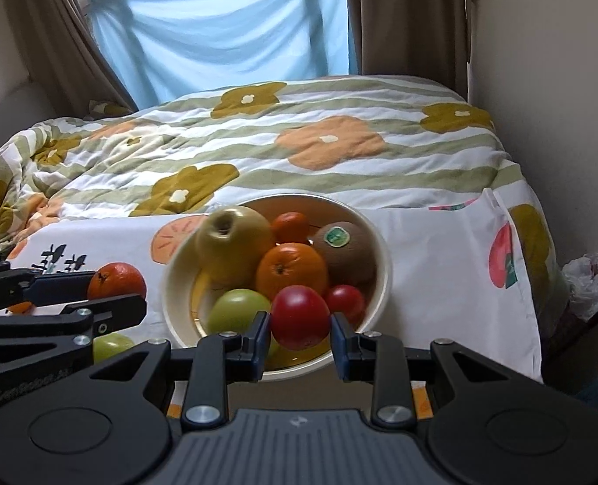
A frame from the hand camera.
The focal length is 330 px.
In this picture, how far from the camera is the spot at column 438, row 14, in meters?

Close to 1.030 m.

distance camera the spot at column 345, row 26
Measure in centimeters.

I'd estimate 128.7 cm.

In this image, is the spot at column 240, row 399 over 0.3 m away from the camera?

no

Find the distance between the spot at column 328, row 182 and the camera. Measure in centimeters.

That's 72.5 cm.

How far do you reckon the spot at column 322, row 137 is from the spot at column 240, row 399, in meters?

0.762 m

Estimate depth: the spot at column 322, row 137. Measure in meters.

That's 0.862 m.

